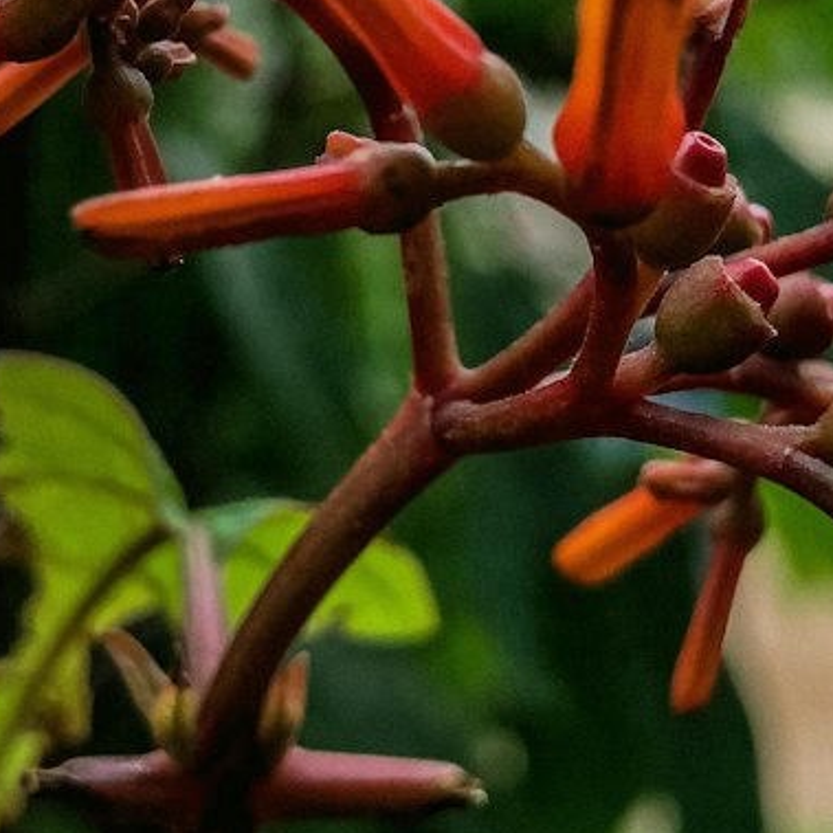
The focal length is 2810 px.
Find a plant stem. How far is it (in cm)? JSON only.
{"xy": [313, 574], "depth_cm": 10.6}
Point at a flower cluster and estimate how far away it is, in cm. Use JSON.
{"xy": [609, 165], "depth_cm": 9.9}
